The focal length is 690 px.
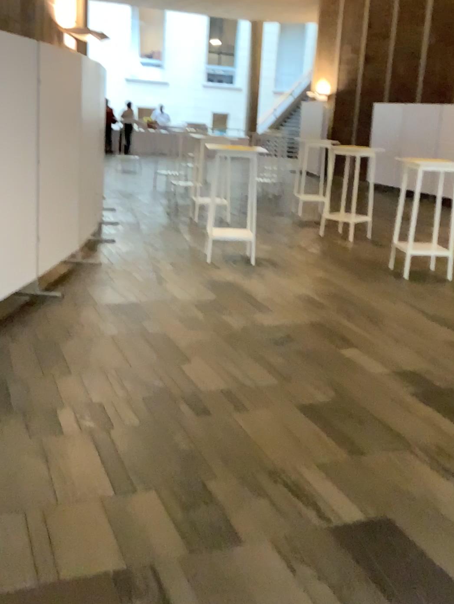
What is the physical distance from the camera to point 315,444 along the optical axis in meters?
3.38

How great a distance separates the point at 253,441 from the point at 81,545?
3.56ft

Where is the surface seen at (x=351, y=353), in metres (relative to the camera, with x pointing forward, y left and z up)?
(4.69, -0.84, -0.35)

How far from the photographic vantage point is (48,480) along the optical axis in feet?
9.61

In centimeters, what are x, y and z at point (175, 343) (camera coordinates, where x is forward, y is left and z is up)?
(467, 34, -28)

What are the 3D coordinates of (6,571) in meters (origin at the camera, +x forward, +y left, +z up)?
(2.38, 0.73, -0.89)

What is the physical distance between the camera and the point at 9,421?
3.43 meters

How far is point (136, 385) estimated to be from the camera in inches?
156

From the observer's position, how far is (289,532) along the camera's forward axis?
2.66 meters

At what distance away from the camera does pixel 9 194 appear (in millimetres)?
4803

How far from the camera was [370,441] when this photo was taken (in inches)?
135

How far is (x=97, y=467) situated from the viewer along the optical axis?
10.00ft

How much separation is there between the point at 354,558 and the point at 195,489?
726mm

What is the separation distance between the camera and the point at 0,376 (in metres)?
3.98
